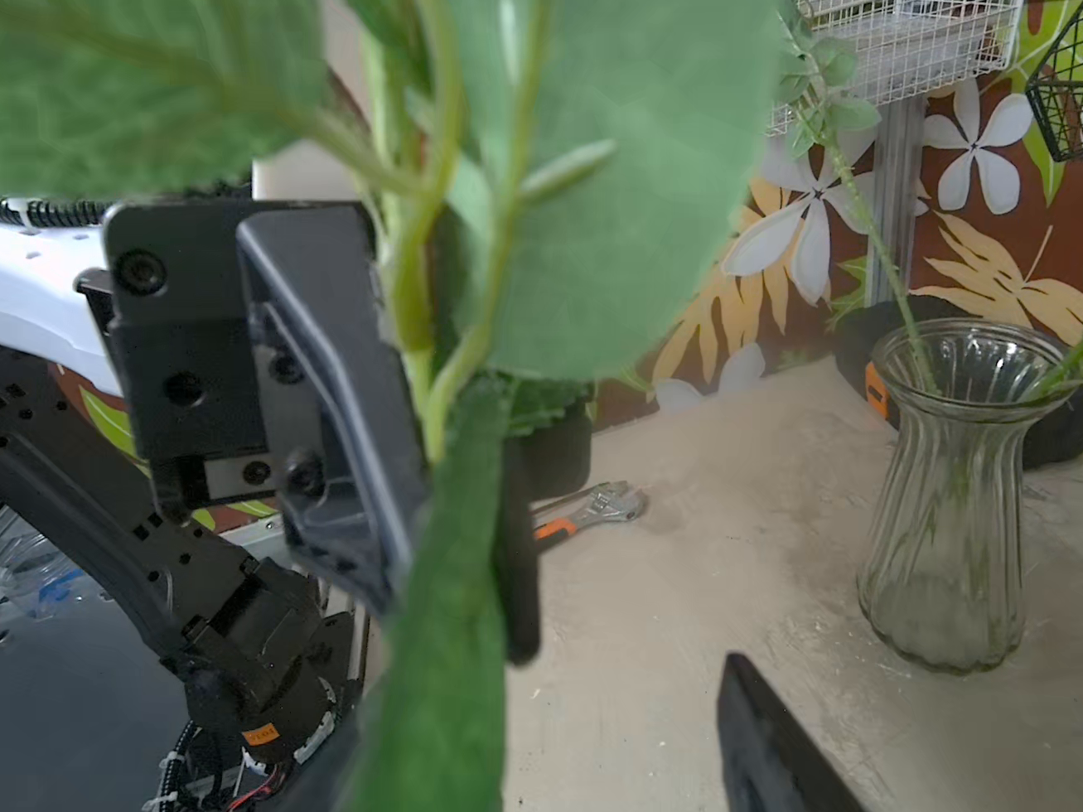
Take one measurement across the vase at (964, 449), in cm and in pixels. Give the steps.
Real size ~ 22.4 cm
Edge pixels: (949, 670), (973, 319)
Apparent size = sqrt((973 - 949)**2 + (670 - 319)**2) = 352 px
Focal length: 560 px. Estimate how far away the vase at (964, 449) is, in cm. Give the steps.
Depth = focal length * real size / apparent size = 560 * 22.4 / 352 = 35.6 cm
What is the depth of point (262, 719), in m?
0.395
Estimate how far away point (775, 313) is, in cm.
77.1
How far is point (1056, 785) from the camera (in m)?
0.328
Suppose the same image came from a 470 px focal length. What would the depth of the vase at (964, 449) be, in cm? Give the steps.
Depth = focal length * real size / apparent size = 470 * 22.4 / 352 = 29.9 cm
